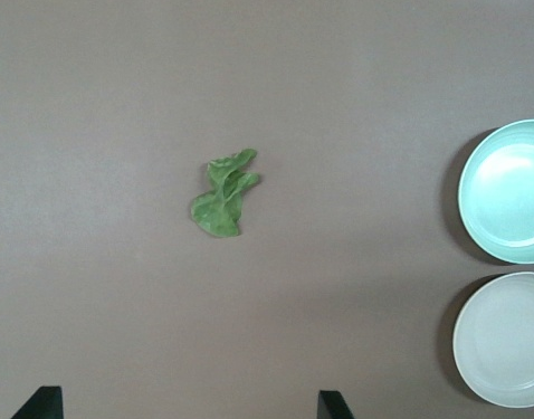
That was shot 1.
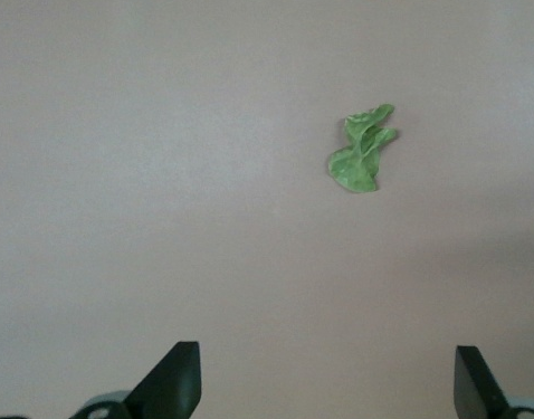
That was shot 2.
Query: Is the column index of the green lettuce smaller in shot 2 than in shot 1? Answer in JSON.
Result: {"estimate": "no"}
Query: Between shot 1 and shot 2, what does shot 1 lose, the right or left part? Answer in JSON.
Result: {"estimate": "left"}
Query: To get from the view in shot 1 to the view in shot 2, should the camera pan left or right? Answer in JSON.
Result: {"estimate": "left"}
